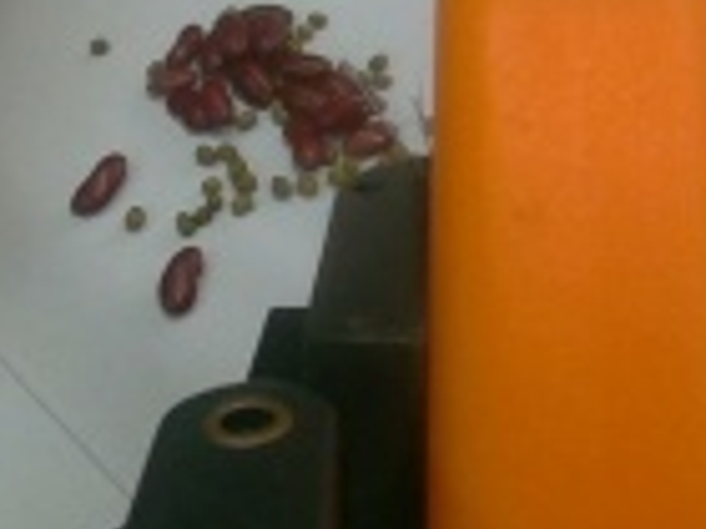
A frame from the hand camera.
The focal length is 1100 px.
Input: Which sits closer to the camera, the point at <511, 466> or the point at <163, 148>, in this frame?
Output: The point at <511, 466>
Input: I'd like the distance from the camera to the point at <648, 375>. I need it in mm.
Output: ~75 mm
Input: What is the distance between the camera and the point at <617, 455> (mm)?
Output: ~73 mm
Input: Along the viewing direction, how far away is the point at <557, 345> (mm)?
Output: ~76 mm
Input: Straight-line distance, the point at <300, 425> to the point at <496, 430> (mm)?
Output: ~13 mm
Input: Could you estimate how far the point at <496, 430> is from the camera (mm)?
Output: ~76 mm
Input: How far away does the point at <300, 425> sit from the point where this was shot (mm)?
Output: ~74 mm
